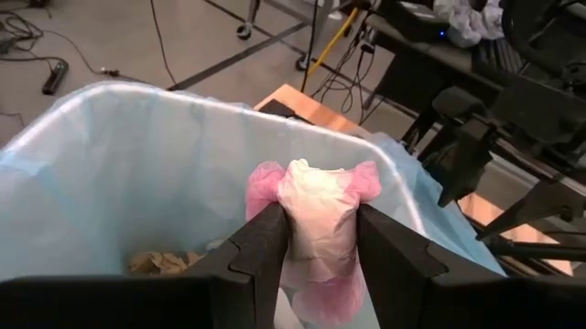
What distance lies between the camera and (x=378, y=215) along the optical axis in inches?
3.73

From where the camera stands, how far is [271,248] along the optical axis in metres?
0.08

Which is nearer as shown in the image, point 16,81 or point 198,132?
point 198,132

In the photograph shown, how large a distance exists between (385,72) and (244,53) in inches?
44.41

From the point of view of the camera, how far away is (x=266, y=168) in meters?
0.12

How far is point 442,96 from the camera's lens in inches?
11.57

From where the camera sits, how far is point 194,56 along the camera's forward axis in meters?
2.21

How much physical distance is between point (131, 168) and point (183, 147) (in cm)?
4.4

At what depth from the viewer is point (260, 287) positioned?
6.6 cm

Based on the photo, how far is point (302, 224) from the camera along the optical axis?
0.327ft

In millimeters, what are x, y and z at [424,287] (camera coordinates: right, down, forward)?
(27, 25, 61)

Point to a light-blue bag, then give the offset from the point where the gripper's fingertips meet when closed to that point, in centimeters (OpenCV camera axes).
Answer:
[137, 183], offset (-14.1, -0.6, 13.6)

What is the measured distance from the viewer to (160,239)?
0.963 feet

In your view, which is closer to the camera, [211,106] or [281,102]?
[211,106]

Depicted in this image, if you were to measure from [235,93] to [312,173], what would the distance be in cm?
205.0

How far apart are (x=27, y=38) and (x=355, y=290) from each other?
2590mm

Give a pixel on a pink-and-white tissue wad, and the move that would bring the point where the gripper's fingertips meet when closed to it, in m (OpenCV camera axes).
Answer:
(320, 197), offset (-0.002, -0.009, -0.009)

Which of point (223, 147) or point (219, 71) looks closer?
point (223, 147)

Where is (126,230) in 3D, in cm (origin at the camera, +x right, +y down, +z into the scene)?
(-15.7, 5.9, 27.5)
